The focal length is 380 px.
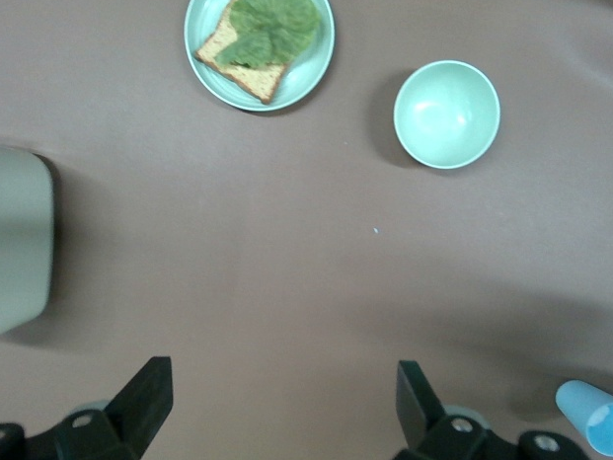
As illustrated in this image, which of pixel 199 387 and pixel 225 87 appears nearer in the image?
pixel 225 87

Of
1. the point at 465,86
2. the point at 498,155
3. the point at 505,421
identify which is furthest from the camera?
the point at 505,421

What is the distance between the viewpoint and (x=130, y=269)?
0.567 metres

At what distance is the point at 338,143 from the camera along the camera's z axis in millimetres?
544

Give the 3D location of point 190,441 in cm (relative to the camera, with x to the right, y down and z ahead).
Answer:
(-18.4, 33.4, 59.5)

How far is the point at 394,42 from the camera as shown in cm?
52.9

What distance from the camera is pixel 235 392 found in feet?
1.922

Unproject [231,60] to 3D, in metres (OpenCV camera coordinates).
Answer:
(-0.097, -0.219, 0.498)

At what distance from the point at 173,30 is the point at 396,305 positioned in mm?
504

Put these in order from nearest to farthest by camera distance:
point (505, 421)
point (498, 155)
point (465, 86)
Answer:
point (465, 86) < point (498, 155) < point (505, 421)

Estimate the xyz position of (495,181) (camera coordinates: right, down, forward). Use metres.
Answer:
(0.271, -0.070, 0.547)

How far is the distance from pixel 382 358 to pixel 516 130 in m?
0.385

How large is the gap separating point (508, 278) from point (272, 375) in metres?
0.384

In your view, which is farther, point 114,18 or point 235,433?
point 235,433

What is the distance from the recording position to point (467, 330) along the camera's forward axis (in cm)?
57.1

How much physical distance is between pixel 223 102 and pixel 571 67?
48.8 cm

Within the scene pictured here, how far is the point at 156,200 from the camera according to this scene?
0.556m

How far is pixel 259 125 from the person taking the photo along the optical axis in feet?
1.781

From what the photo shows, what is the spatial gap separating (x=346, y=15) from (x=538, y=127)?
12.29 inches

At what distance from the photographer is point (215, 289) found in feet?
1.867

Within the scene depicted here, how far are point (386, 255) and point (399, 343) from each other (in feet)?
0.449

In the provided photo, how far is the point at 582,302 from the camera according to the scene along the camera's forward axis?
564 millimetres

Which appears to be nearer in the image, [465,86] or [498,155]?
[465,86]
